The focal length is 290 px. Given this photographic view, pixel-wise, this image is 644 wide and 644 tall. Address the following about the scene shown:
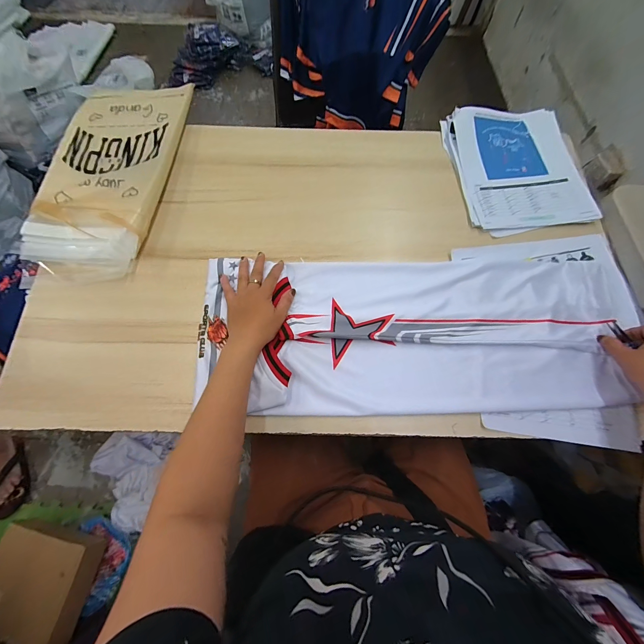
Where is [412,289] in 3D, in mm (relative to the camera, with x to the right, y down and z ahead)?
(151, -55, 479)

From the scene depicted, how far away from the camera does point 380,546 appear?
245mm

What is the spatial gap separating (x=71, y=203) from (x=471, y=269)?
70.4 centimetres

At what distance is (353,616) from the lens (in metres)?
0.186

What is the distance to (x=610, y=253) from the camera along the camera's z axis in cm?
50.1

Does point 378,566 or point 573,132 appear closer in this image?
point 378,566

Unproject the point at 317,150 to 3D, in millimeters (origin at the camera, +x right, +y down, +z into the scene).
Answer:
(-9, -349, 585)

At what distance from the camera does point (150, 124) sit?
21.98 inches

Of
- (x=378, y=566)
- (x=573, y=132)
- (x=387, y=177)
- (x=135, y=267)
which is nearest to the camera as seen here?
(x=378, y=566)

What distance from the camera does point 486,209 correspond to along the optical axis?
0.529 m

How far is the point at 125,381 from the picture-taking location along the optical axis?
1.443ft

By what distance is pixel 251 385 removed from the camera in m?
0.413

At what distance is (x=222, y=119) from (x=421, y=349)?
78.01 inches

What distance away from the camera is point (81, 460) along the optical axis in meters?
0.955

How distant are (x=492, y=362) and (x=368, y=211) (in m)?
0.334

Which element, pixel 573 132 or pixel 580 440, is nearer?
pixel 580 440

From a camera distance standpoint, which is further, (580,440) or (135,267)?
(135,267)

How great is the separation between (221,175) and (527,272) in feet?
1.923

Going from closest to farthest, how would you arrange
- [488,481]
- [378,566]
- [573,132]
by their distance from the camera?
[378,566] < [488,481] < [573,132]

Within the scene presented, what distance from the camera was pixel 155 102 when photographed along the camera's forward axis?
0.578 meters

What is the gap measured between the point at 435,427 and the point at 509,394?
12.3 centimetres

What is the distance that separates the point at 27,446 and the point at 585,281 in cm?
156.9

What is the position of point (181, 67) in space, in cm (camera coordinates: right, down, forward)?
(-89.7, -161.7, 182.6)
